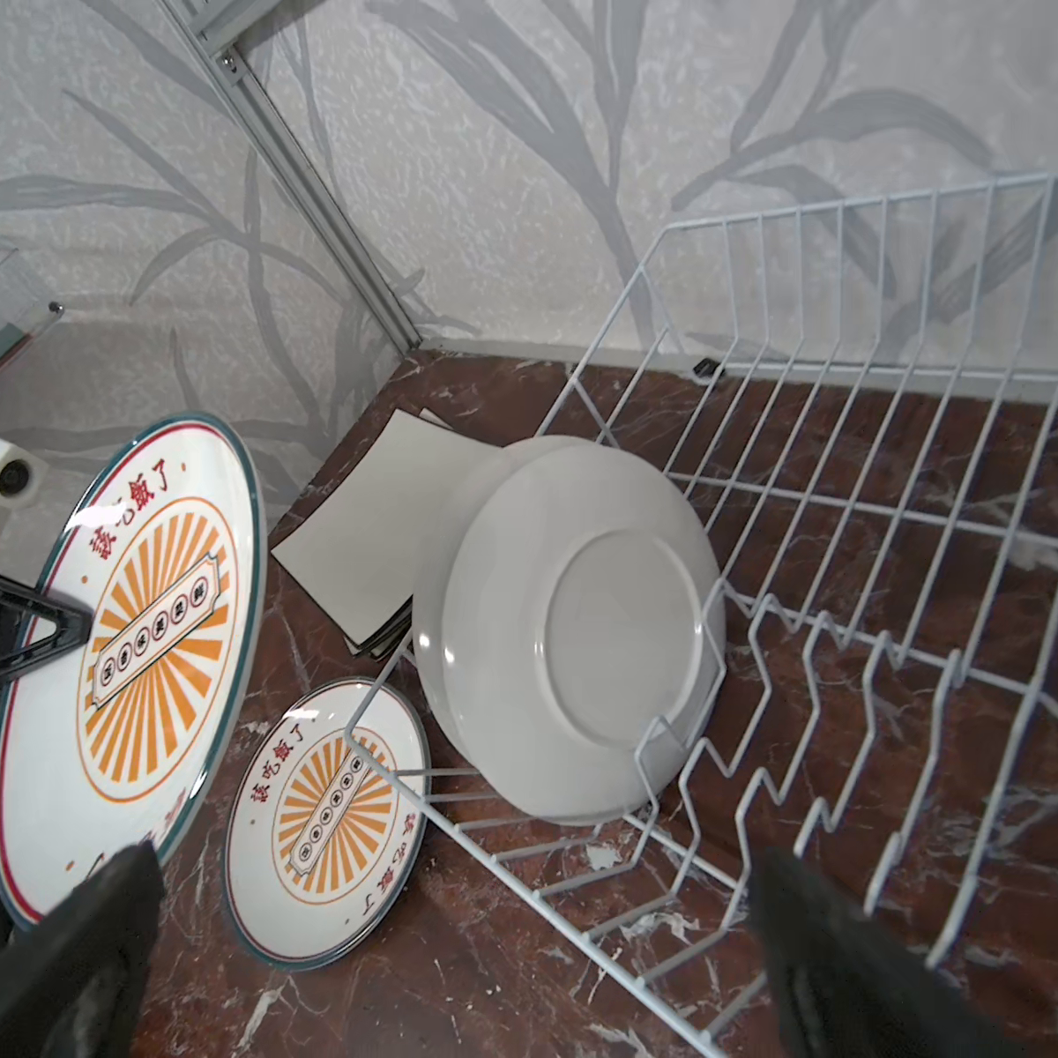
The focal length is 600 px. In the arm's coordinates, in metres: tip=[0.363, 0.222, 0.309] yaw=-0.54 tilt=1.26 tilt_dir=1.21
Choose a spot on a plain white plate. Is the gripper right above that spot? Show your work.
Plain white plate: pixel (583, 626)
Going straight down, the gripper lands at: (745, 1035)
Offset right in the picture ~ -0.011 m
Offset up in the picture ~ 0.149 m
Picture right, in the arm's axes = (cos(yaw), sin(yaw)) = (cos(-0.54), sin(-0.54)) = (0.858, -0.514)
Picture up, in the arm's axes = (-sin(yaw), cos(yaw)) = (0.514, 0.858)
Move = offset right * picture right + offset up * picture up = -0.011 * (0.858, -0.514) + 0.149 * (0.514, 0.858) = (0.067, 0.133) m
Goal = tip + move = (0.363, 0.222) + (0.067, 0.133) = (0.430, 0.355) m
Distance to move = sqrt(0.067**2 + 0.133**2) = 0.149 m
Lined up (within 0.02 m)? 0.149 >= 0.02, so no
